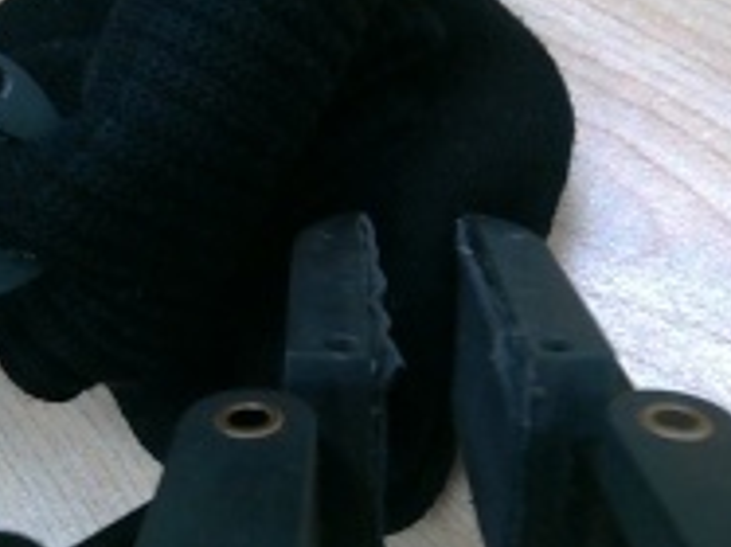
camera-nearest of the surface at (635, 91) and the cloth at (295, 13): The cloth at (295, 13)
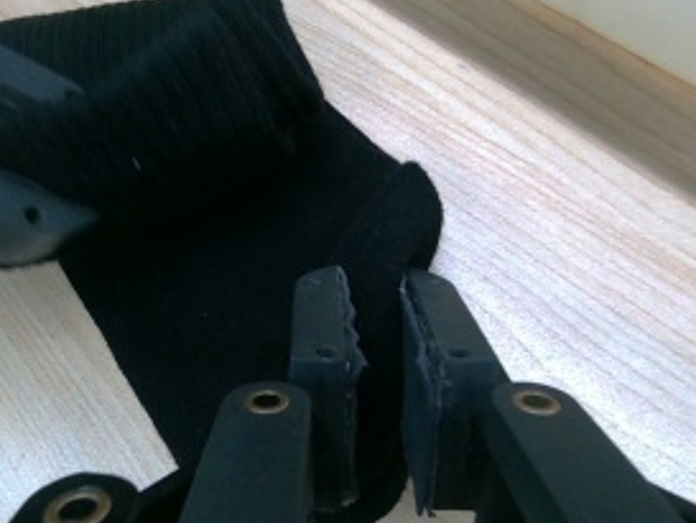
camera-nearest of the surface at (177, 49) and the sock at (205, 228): The surface at (177, 49)
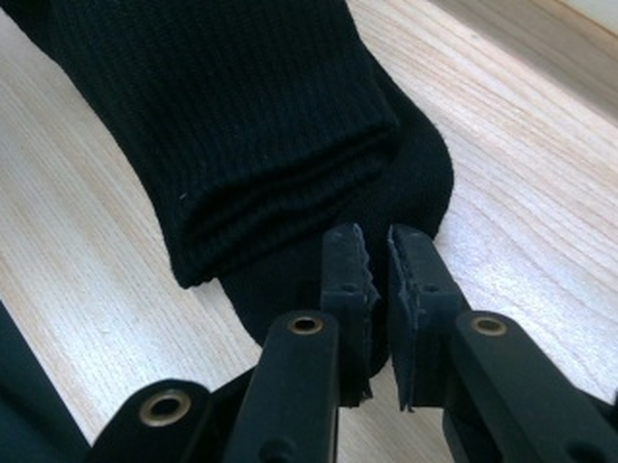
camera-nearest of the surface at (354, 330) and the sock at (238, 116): The surface at (354, 330)
